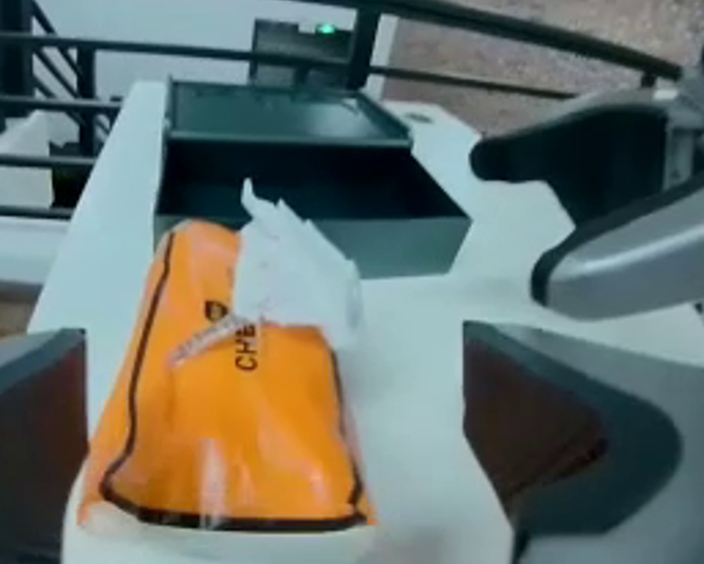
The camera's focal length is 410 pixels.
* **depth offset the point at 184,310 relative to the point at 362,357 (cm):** -11.4
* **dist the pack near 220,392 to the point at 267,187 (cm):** 27.3
